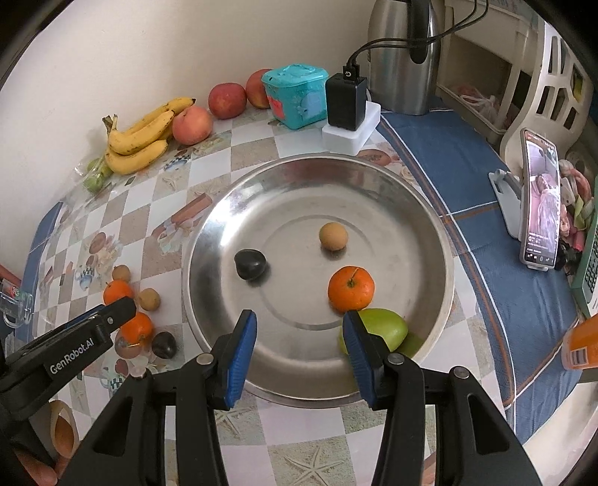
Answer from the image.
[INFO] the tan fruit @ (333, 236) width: 0.025m
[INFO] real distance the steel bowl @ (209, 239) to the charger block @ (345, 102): 0.211m
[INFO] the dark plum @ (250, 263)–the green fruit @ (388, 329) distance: 0.125m
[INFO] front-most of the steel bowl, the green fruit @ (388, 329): The green fruit
